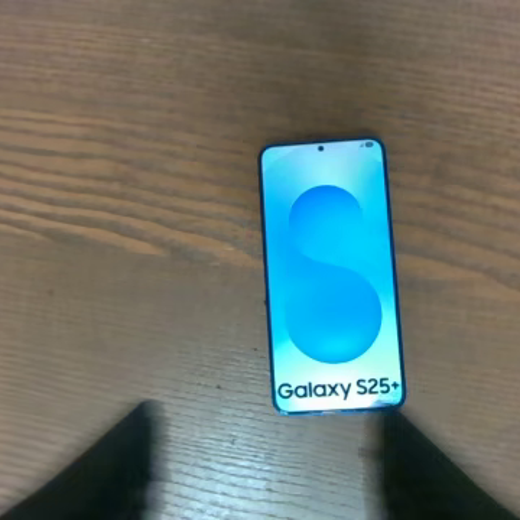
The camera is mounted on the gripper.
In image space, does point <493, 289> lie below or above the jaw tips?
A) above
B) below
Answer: A
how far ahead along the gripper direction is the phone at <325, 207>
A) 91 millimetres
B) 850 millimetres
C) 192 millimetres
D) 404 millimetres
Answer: C
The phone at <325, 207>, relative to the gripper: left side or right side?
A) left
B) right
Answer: B
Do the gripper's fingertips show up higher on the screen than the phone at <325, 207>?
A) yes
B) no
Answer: B
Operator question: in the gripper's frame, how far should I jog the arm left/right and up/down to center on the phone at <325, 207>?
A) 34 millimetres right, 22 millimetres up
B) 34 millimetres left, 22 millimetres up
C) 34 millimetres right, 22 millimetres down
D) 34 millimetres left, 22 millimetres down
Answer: C
